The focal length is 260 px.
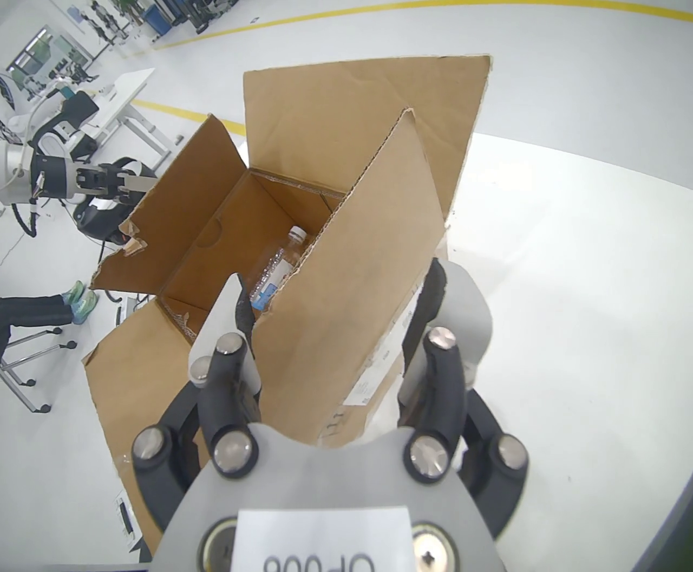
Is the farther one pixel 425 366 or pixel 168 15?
pixel 168 15

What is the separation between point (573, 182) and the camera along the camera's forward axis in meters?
0.34

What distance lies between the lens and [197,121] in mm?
2242

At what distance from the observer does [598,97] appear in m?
0.98

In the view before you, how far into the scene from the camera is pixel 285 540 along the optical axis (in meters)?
0.04

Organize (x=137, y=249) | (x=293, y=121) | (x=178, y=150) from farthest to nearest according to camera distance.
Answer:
1. (x=178, y=150)
2. (x=293, y=121)
3. (x=137, y=249)

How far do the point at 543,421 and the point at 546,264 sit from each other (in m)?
0.18

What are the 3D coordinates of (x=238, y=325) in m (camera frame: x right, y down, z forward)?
(-0.038, 0.019, 0.098)

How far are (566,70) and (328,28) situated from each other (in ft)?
6.07

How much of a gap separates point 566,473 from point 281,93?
511 mm

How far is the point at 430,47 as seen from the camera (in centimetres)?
148.5

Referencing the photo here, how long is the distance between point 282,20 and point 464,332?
11.691ft

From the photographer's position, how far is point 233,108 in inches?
82.89

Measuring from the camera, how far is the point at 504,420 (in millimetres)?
276

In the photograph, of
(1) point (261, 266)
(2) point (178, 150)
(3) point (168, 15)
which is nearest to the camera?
(1) point (261, 266)

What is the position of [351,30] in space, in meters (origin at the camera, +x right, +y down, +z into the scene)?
(0.101, -1.897, 1.896)

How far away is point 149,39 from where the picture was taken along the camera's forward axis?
4.03 m

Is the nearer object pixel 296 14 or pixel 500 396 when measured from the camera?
pixel 500 396

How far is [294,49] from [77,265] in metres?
2.62

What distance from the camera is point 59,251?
7.746ft

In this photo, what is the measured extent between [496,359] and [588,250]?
17.9 centimetres

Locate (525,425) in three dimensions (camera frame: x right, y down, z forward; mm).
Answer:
(204, 163, 266)

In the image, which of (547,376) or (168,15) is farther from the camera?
(168,15)
